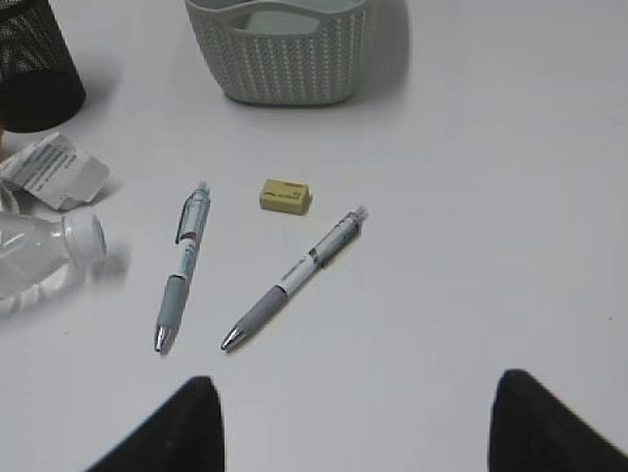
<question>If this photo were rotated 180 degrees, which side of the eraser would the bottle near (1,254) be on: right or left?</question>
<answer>right</answer>
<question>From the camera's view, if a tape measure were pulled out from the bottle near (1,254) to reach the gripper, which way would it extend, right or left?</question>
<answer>right</answer>
